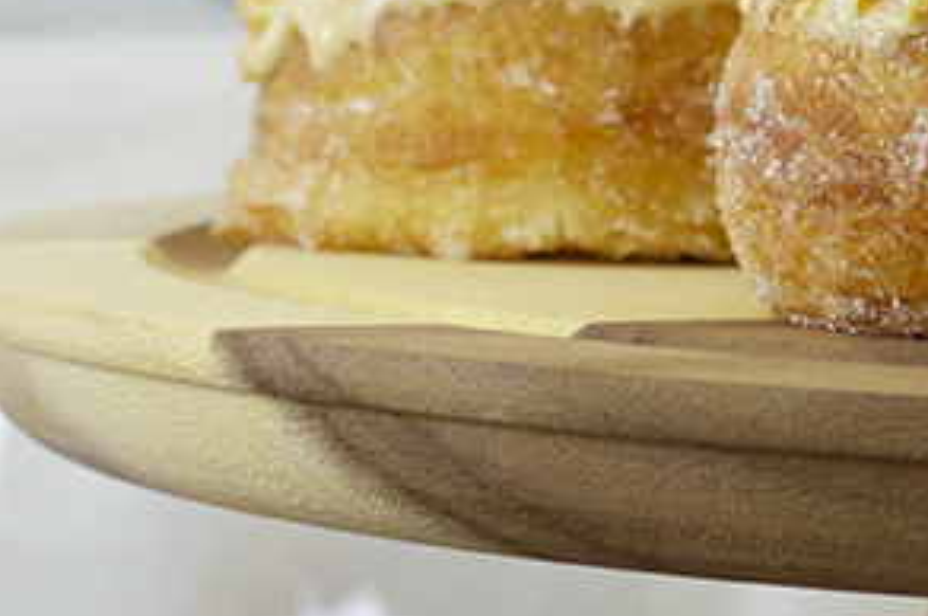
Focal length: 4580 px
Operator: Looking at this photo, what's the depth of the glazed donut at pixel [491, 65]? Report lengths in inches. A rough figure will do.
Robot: Maybe 21 in.
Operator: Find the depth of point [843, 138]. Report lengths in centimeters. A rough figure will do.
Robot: Roughly 47 cm.
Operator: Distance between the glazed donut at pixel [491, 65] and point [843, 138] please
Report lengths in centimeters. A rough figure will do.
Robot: They're about 7 cm apart.
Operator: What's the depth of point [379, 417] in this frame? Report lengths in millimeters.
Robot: Point [379, 417] sits about 438 mm away.
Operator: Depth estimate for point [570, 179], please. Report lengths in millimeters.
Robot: Its depth is about 529 mm.
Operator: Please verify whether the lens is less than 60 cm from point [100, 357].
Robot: yes
